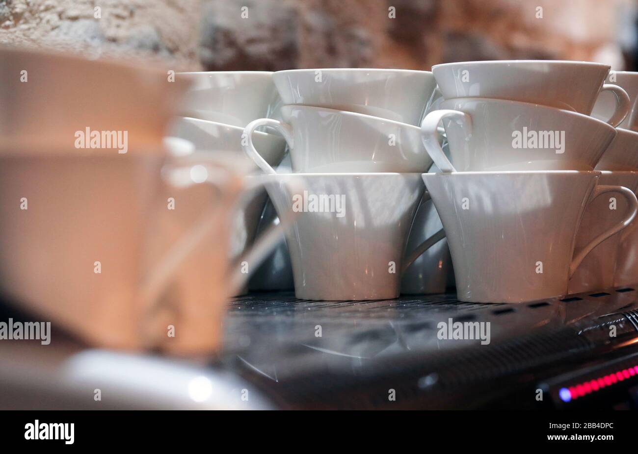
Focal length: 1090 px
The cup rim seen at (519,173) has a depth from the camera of 23.4 inches.
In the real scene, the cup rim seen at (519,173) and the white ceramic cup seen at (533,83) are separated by 2.1 inches, point to point.
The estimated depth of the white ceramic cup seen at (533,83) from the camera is 23.9 inches.
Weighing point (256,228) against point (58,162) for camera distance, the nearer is point (58,162).
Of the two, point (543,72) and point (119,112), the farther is point (543,72).
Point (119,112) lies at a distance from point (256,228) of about 11.0 inches.
